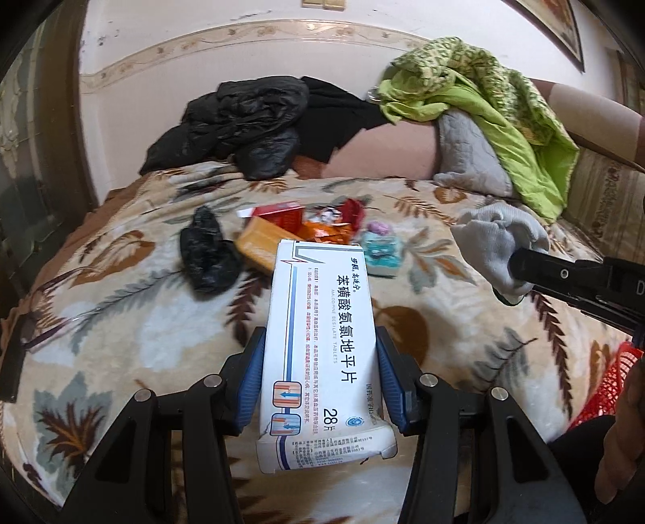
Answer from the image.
If I'm looking through this camera, how far away is the orange box near column 262, row 244? Tell me briefly. -> 10.7 inches from the camera.
please estimate depth for the white medicine box near column 323, row 335
Tell me briefly. -> Maybe 4.3 inches.
Let me know the depth of the crumpled black bag near column 208, row 254. Tell me briefly. -> The camera is 9.3 inches from the crumpled black bag near column 208, row 254.
How far back from the lens is the grey pillow near column 472, row 157? Tell me briefly. -> 22.5 inches.
please estimate depth for the glove near column 500, row 246
Tell me briefly. -> It's about 4.6 inches away.
From where the camera stands, is the black jacket near column 242, row 121 or the teal packet near column 381, row 250 closer? Tell me briefly. -> The teal packet sits closer.
